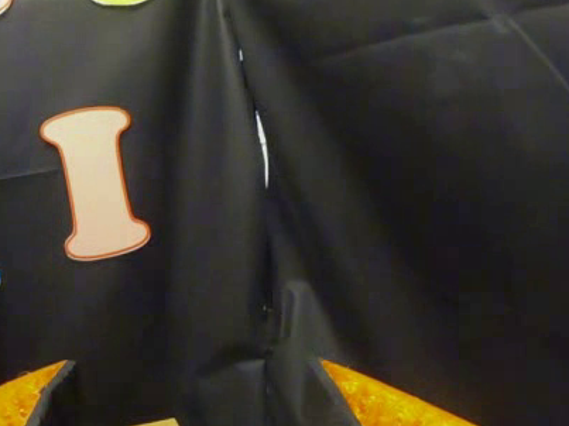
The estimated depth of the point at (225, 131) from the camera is 0.845 m.
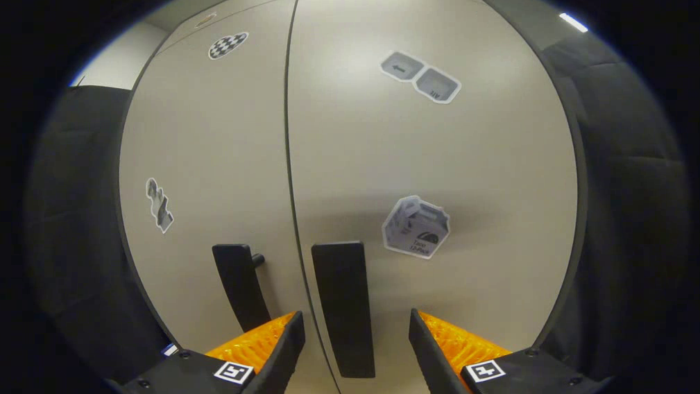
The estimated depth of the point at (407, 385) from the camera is 0.144 m.
